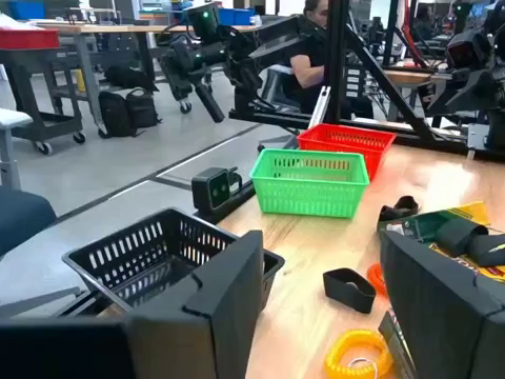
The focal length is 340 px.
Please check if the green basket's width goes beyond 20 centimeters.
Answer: No
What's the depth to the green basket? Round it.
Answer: 43 centimeters
